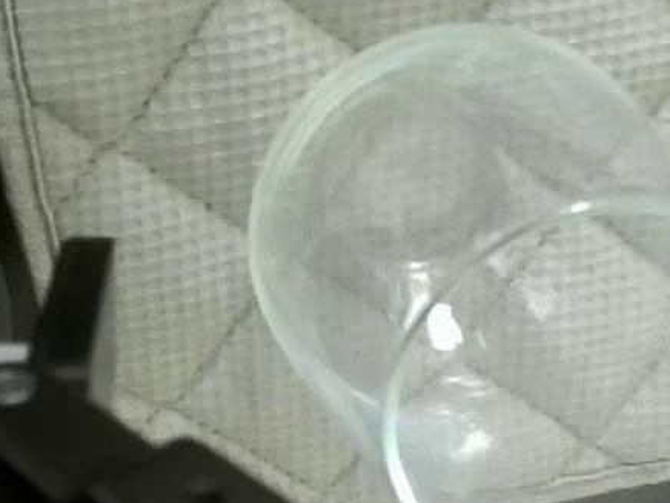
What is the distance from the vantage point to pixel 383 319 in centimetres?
30.0

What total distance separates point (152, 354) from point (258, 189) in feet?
0.18

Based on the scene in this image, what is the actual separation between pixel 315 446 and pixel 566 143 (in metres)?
0.11

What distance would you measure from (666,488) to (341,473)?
98 mm

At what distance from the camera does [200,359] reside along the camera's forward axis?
297mm

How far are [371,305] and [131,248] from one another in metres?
0.06

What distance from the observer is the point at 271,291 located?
28.9cm

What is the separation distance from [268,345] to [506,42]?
99mm

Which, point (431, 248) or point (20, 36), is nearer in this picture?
point (20, 36)

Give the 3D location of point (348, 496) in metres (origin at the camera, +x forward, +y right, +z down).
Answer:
(0.329, 0.003, 0.069)

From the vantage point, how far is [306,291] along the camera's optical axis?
0.29m

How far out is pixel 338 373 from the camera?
0.992ft

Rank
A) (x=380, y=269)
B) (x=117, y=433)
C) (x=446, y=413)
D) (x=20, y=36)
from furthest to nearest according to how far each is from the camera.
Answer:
(x=446, y=413) > (x=380, y=269) > (x=20, y=36) > (x=117, y=433)

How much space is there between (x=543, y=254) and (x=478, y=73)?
5.5cm

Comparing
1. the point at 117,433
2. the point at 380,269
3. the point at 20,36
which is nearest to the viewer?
the point at 117,433

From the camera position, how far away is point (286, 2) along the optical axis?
25.9 cm

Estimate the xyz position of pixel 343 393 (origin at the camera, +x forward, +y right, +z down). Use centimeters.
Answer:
(30.6, 0.1, 3.7)

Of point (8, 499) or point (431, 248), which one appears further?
point (431, 248)

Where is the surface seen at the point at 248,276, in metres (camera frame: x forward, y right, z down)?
(0.287, -0.022, 0.006)

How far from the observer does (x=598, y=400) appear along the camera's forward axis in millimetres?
329

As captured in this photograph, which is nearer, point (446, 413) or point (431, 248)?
point (431, 248)

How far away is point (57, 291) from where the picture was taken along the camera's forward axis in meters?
0.14

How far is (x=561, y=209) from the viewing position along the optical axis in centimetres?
29.5
